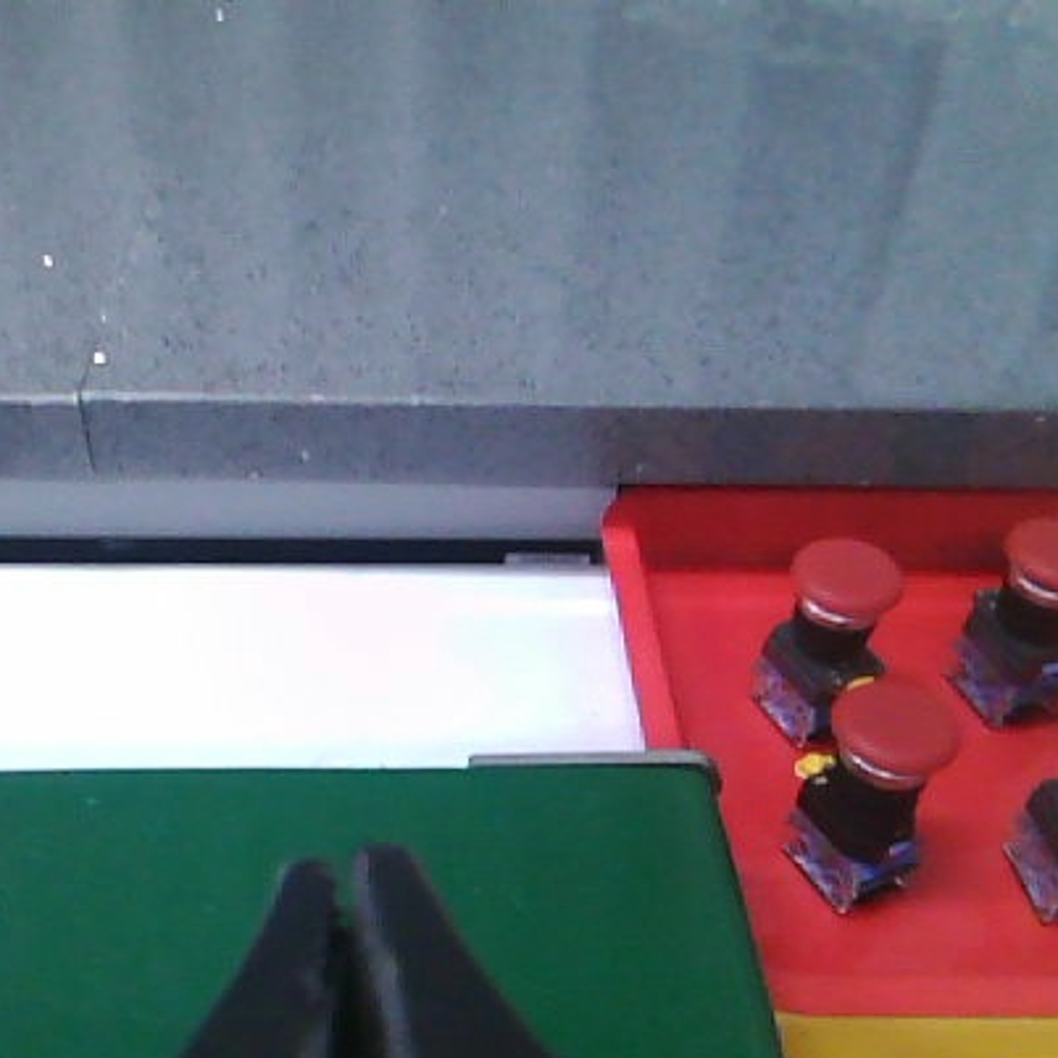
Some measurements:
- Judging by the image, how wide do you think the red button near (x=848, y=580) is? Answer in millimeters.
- Best guess: 37 mm.
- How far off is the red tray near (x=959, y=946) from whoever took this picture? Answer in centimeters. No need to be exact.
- I'd estimate 44 cm.
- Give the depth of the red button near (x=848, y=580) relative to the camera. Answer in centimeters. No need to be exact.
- 46 cm or so.
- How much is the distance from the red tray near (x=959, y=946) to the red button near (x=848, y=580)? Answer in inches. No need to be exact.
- Roughly 5 in in a straight line.
